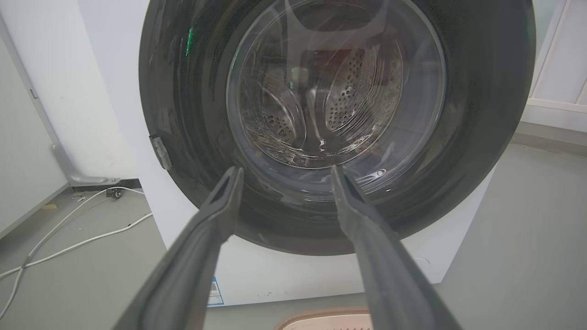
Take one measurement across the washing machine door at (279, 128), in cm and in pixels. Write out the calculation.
Physical size ≈ 48.9 cm
Endpoints: (147, 128), (516, 128)
Size in the image = 516 − 147 = 369 px
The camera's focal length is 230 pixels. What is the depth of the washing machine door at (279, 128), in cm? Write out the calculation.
Depth = focal length × physical size ÷ size in the image = 230 × 48.9 ÷ 369 = 30.5 cm
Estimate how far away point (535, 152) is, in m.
1.17
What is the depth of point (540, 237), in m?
0.67
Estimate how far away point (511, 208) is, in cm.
80.1
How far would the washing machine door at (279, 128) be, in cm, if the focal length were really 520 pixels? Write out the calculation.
Depth = focal length × physical size ÷ size in the image = 520 × 48.9 ÷ 369 = 68.9 cm
